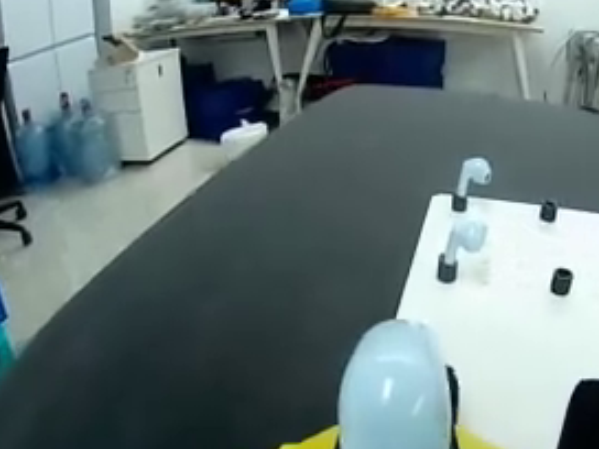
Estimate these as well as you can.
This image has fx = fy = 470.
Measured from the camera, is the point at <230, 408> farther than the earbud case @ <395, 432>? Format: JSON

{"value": true}

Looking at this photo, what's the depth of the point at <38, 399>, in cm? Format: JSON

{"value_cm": 19.2}

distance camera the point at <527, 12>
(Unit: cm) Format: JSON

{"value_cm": 218.3}

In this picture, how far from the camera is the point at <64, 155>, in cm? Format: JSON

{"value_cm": 253.1}

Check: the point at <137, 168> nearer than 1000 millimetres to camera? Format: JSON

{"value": false}

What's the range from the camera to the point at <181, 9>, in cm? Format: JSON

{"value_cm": 293.8}

